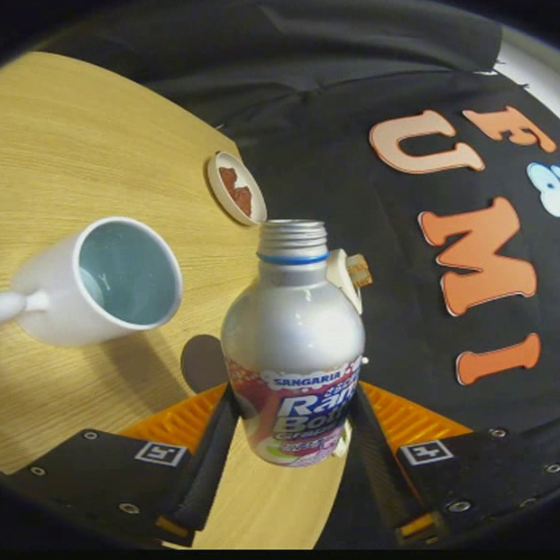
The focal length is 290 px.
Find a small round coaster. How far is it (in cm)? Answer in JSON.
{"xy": [237, 188], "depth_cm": 63.1}
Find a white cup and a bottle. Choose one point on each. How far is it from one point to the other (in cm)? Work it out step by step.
White cup: pixel (98, 281), depth ≈ 19.7 cm
Bottle: pixel (292, 346), depth ≈ 10.4 cm
Offset in the image plane ≈ 15.5 cm
Depth offset = 19.7 - 10.4 = 9.3 cm
Total distance = √(offset in the image plane² + depth offset²) = √(15.5² + 9.3²) = 18.1 cm
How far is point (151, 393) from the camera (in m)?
0.236
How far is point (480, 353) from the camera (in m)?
0.684
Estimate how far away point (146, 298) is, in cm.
18.4
